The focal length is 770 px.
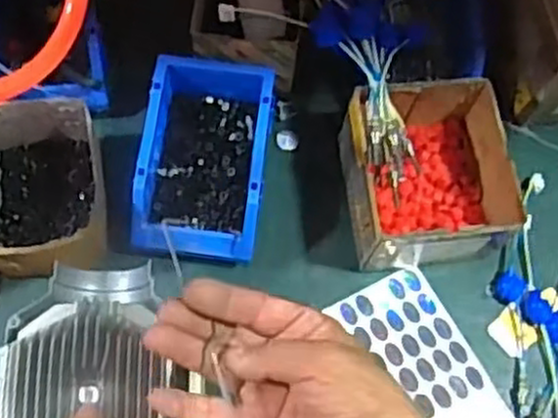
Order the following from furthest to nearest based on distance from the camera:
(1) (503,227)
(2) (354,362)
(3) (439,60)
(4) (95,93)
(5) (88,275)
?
1. (3) (439,60)
2. (4) (95,93)
3. (1) (503,227)
4. (5) (88,275)
5. (2) (354,362)

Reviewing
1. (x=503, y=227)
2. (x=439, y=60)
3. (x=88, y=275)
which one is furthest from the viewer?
(x=439, y=60)

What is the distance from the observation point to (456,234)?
0.679 m

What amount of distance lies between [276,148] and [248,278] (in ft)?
0.458

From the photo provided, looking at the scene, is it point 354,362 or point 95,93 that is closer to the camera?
point 354,362

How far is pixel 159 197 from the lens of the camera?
740 mm

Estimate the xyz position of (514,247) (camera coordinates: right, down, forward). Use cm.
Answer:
(23.0, 3.8, 76.0)

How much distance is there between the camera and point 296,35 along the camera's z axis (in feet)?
2.646

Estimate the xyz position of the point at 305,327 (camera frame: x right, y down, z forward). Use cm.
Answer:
(1.6, 7.1, 45.6)

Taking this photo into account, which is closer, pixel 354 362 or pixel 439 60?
pixel 354 362

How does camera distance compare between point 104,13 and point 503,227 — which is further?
point 104,13

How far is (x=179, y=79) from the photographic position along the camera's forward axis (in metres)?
0.779

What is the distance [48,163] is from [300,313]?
0.401 m

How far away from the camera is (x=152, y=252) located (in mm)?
710

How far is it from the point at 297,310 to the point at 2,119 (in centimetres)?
39.2

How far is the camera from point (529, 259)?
0.761 meters

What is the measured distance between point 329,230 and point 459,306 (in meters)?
0.145

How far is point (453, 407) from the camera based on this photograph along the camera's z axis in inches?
27.83

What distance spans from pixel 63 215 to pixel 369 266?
0.300 m

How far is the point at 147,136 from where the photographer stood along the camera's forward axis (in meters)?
0.697

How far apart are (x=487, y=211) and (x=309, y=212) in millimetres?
172

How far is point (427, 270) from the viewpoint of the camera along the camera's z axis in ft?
2.475

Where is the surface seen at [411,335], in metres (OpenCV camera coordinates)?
(0.126, 0.120, 0.731)
